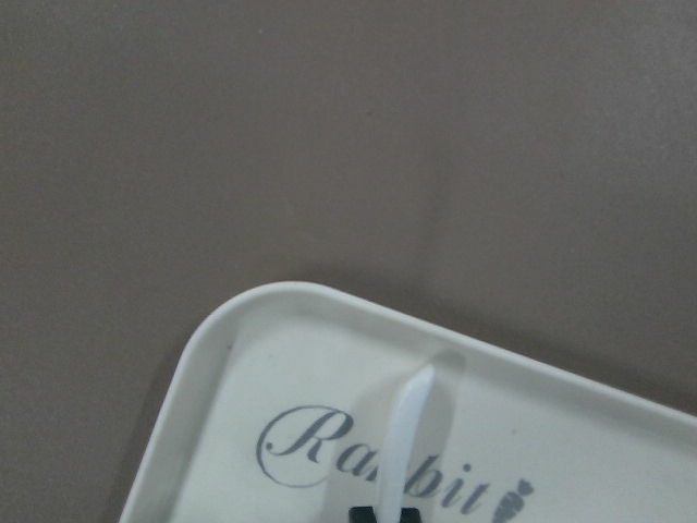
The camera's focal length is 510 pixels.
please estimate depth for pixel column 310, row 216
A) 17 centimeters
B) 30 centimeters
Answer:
A) 17 centimeters
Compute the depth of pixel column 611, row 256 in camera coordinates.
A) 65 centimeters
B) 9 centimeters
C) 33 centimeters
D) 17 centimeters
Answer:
D) 17 centimeters
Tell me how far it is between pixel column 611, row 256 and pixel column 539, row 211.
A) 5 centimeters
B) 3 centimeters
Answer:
B) 3 centimeters
